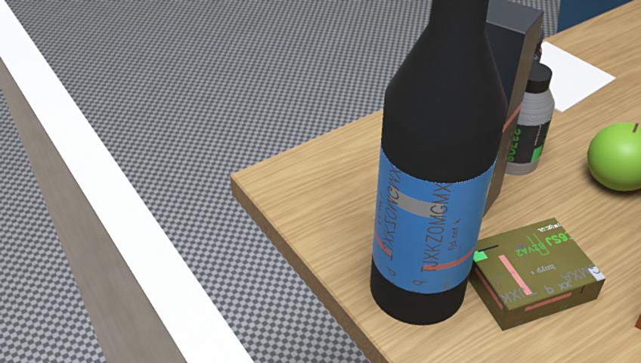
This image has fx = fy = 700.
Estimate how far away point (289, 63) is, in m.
2.45
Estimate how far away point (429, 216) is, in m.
0.45
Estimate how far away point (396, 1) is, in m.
2.76
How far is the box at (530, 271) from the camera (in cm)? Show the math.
Physical span: about 9.1 cm
Endpoints: (475, 290), (585, 253)
Apparent span = sqrt((585 - 475)^2 + (290 - 253)^2) = 116 px
Distance from the camera = focal length * physical span / apparent span = 700 * 9.1 / 116 = 54.9 cm
